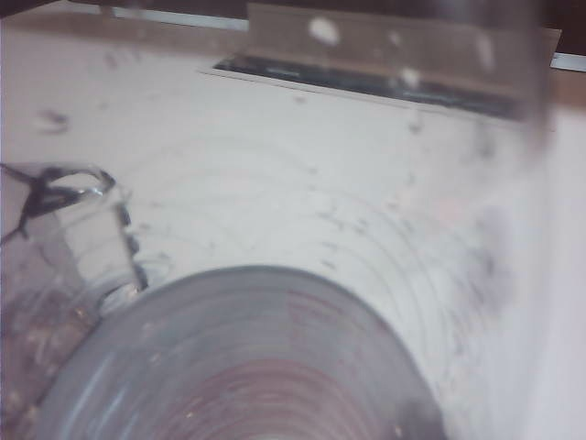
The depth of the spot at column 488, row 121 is 39.4 cm.
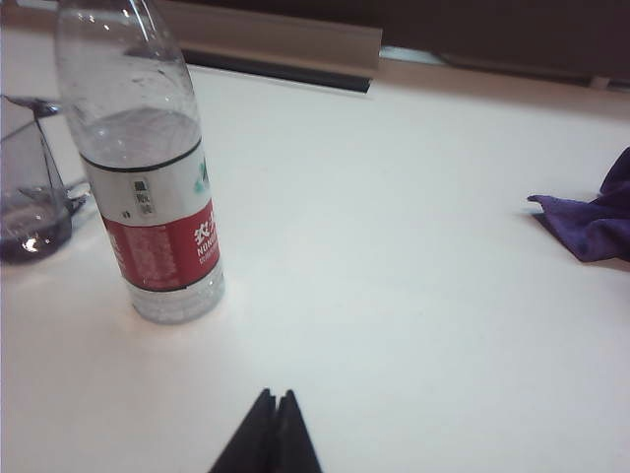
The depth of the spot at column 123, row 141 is 21.5 cm.
